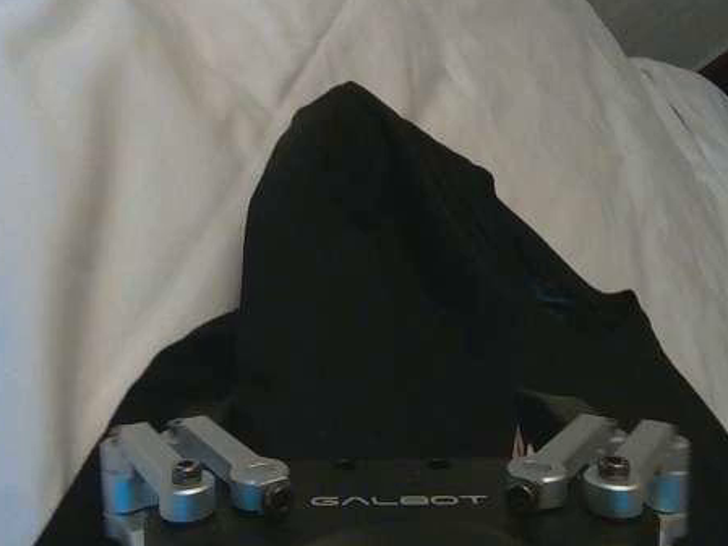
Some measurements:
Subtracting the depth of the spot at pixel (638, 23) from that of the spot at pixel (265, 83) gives -294.2 centimeters.
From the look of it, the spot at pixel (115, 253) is 21.5 centimeters from the camera.
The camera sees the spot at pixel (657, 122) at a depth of 101.5 centimeters.
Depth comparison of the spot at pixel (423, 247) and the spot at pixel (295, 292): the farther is the spot at pixel (423, 247).
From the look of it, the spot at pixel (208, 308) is 23.0 centimeters from the camera.
